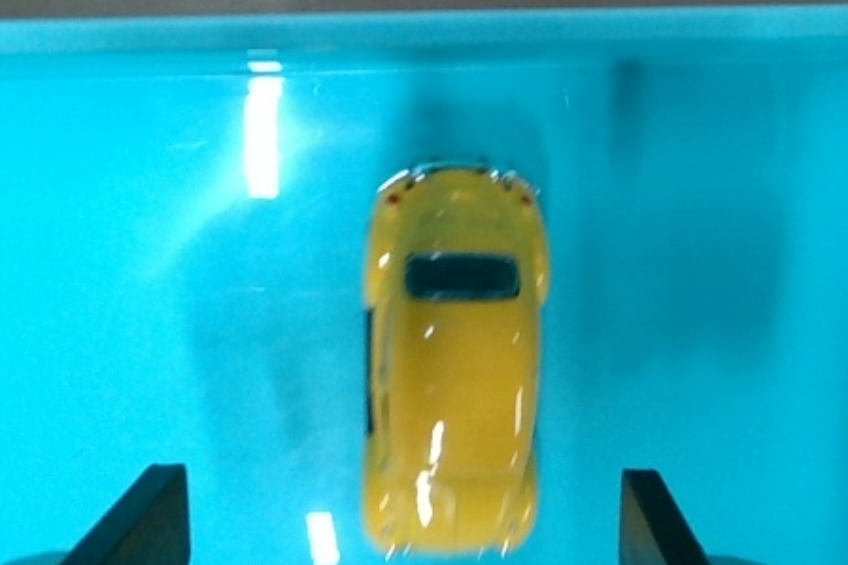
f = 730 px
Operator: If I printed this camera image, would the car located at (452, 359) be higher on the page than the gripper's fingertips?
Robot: Yes.
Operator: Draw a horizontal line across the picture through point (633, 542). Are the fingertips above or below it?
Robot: Above.
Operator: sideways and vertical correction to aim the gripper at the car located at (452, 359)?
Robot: 1.0 cm right and 3.0 cm up.
